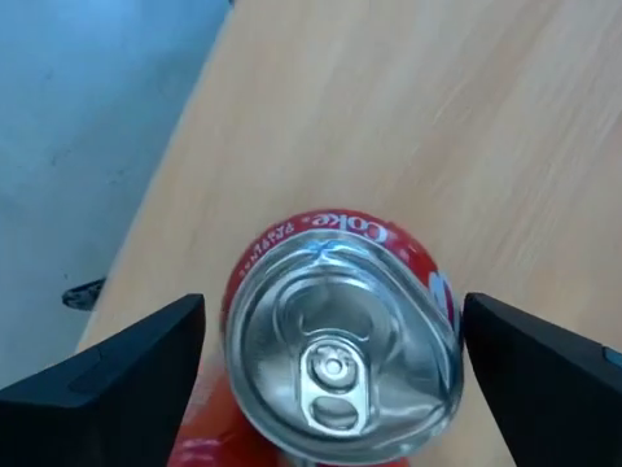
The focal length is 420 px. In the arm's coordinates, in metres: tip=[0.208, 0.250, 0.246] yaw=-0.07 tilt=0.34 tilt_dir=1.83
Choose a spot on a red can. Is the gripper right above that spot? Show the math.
Red can: pixel (345, 343)
Spot straight below the gripper: (329, 311)
Gap right in the picture ≈ 0.003 m
Gap up in the picture ≈ -0.006 m
Picture right, in the arm's axes = (cos(yaw), sin(yaw)) = (cos(-0.07), sin(-0.07)) = (0.998, -0.070)
Picture up, in the arm's axes = (-sin(yaw), cos(yaw)) = (0.070, 0.998)
Move = gap right × picture right + gap up × picture up = 0.003 × (0.998, -0.070) + (-0.006) × (0.070, 0.998) = (0.003, -0.006) m
Goal = tip + move = (0.208, 0.250) + (0.003, -0.006) = (0.211, 0.244) m
Length of the move = √(0.003² + (-0.006)²) = 0.007 m
Lined up (within 0.02 m)? 0.007 < 0.02, so yes
